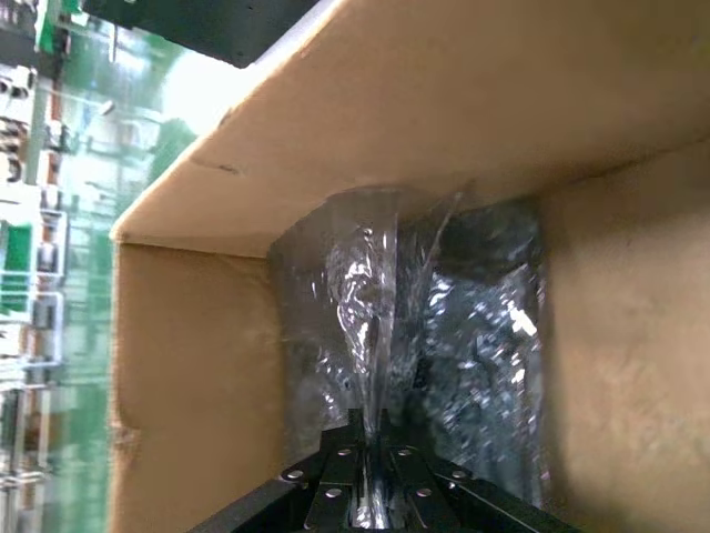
By how much does the camera's distance to the spot at 68,40 exceed its distance to the spot at 446,364?
A. 105.8 inches
B. 230.8 inches
B
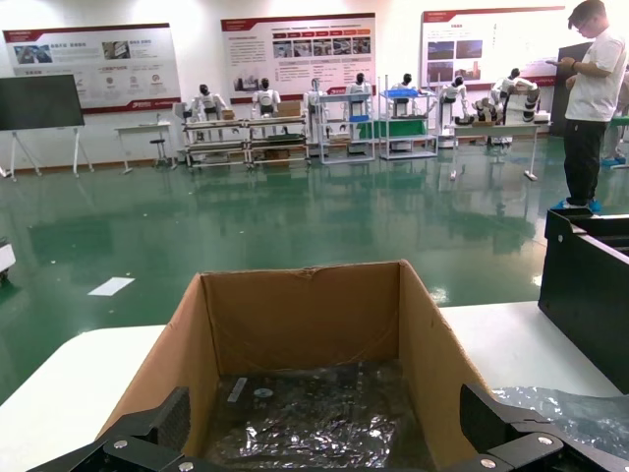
By how much does the camera's distance to the spot at 200,47 exceed its distance to the spot at 210,390?
A. 387.7 inches
B. 81.7 inches
C. 137.2 inches
D. 230.7 inches
D
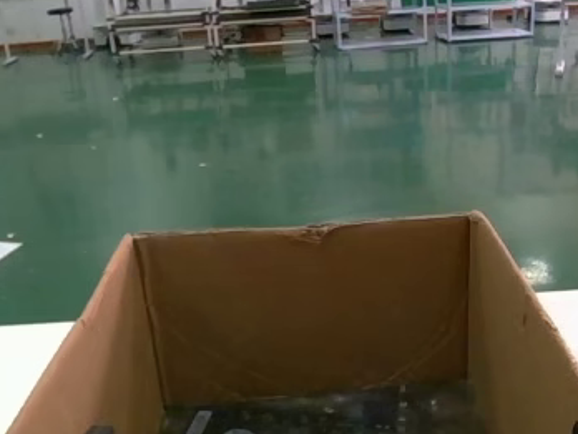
By how much does the camera's distance to the spot at 575,112 exceed its distance to the spot at 253,411?
A. 63.0 inches
B. 131.8 inches
C. 275.6 inches
D. 30.1 inches
B
